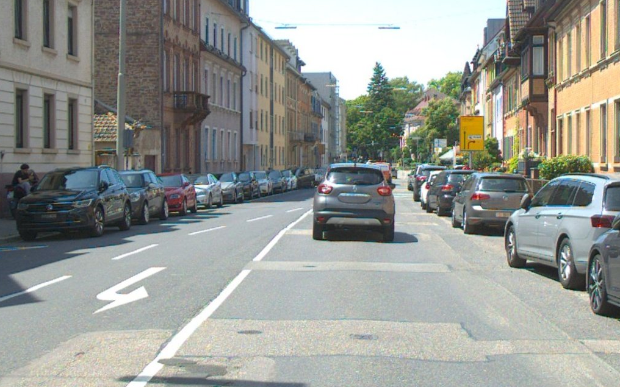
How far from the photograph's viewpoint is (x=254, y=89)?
7373 centimetres

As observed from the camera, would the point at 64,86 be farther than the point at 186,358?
Yes

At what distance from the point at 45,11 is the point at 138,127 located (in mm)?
11220

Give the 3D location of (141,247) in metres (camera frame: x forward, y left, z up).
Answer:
(19.01, 3.21, -0.99)

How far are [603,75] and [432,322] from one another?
24.9 metres

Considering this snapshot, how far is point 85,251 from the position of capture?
19.1 m

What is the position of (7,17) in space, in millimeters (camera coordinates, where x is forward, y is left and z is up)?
(30302, 9148, 5100)

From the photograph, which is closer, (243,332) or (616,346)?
(616,346)

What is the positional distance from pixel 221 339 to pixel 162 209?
2280 centimetres

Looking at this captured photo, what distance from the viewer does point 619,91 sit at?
29.4 meters

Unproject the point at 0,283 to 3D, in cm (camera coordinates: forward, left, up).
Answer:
(1363, 419, -116)

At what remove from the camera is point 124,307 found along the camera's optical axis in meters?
10.7

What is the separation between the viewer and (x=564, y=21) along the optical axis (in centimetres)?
4097

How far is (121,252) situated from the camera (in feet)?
59.8

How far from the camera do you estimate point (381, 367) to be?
734 cm

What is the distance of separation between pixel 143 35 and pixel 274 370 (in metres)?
42.5

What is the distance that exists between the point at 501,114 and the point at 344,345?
66.6m

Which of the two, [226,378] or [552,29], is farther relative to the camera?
[552,29]

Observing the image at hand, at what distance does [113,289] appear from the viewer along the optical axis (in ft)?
40.7

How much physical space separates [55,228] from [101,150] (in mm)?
19078

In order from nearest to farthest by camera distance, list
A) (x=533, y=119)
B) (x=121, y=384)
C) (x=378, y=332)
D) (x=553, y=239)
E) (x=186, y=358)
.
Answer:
(x=121, y=384)
(x=186, y=358)
(x=378, y=332)
(x=553, y=239)
(x=533, y=119)

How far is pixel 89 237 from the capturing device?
891 inches

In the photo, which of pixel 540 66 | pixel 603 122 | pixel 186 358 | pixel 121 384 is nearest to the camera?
pixel 121 384
